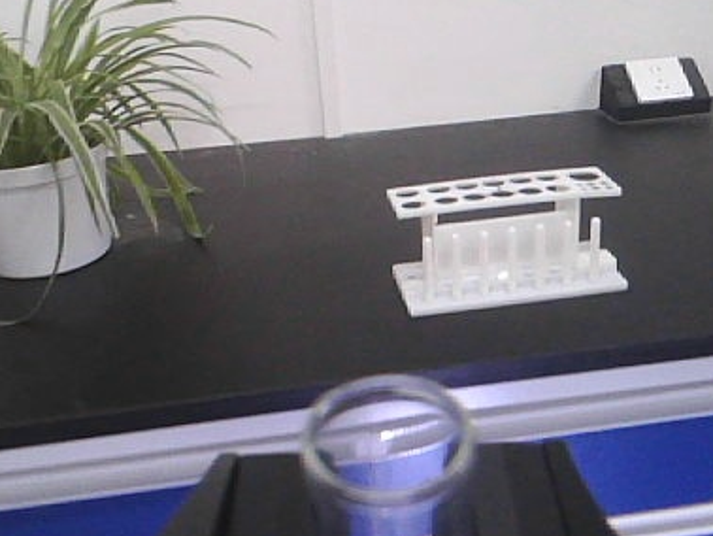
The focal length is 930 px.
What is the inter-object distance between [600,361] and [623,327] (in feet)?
0.149

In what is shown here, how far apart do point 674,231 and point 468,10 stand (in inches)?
21.69

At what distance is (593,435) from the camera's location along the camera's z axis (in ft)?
2.864

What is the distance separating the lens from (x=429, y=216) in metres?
0.876

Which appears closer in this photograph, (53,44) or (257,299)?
(257,299)

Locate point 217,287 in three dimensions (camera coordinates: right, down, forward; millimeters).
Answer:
(-144, 21, 969)

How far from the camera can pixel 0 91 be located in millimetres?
1005

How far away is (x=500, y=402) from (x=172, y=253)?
43.2 cm

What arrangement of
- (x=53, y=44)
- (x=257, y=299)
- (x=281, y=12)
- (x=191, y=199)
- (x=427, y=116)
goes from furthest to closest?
(x=427, y=116) → (x=281, y=12) → (x=191, y=199) → (x=53, y=44) → (x=257, y=299)

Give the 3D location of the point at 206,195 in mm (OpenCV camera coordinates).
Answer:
(-198, -96, 1235)

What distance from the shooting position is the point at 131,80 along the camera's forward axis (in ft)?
3.531

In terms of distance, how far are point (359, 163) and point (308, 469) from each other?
1222 mm

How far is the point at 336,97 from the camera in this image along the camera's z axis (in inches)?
56.29

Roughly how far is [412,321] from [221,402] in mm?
197

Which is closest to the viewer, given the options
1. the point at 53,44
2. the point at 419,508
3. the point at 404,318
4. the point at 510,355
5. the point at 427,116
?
the point at 419,508

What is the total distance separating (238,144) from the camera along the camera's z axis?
4.278 feet

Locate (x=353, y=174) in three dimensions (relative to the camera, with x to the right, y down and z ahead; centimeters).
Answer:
(-0.4, -12.7, 126.8)

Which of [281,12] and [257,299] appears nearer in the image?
[257,299]

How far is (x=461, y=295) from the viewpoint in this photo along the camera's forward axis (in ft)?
2.933

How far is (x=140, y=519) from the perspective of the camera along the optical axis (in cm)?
85.3

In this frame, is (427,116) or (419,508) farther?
(427,116)

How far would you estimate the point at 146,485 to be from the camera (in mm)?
838
